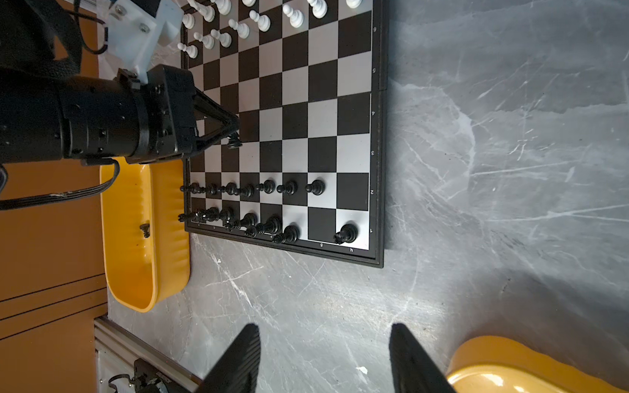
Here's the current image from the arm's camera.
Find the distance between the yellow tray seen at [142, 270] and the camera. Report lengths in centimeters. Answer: 50.3
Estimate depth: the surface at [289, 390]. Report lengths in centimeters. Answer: 34.6
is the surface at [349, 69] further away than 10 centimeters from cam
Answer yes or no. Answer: yes
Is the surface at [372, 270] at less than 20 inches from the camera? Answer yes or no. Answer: yes
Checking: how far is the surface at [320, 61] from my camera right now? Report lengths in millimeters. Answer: 268
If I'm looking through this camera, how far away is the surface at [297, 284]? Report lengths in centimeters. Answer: 32.7
